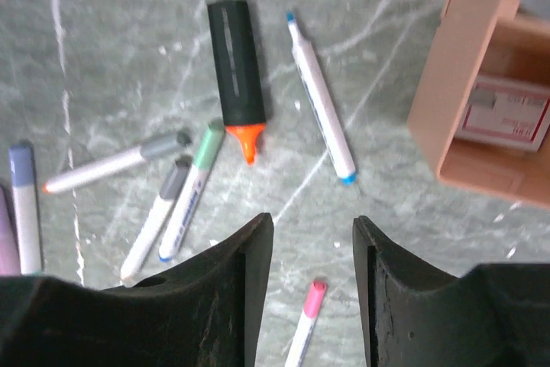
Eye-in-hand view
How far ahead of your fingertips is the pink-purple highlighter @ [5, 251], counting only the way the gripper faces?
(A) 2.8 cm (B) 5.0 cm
(B) 5.0 cm
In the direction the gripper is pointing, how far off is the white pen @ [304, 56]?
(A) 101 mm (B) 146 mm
(A) 101 mm
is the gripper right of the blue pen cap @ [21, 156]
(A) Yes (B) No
(A) Yes
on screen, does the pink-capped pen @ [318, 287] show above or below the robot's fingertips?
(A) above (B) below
(B) below
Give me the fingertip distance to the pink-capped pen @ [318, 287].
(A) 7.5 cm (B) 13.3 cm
(B) 13.3 cm
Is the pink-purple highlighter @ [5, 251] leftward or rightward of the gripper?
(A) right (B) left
(B) left
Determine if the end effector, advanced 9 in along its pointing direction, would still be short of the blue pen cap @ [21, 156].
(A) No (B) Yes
(A) No
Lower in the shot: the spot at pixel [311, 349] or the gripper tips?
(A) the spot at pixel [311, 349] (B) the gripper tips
(A) the spot at pixel [311, 349]
